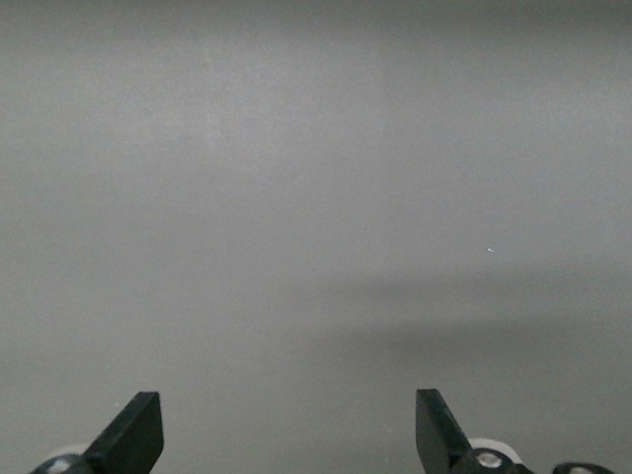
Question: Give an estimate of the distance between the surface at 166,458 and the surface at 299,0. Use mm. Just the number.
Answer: 637

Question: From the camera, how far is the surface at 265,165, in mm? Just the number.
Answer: 557

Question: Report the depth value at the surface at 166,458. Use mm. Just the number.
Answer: 614

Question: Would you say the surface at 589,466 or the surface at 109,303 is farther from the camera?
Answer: surface at 109,303

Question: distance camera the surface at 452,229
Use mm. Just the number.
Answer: 565

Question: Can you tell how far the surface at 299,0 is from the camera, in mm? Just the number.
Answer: 530

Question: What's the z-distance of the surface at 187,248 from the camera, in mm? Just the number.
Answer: 572

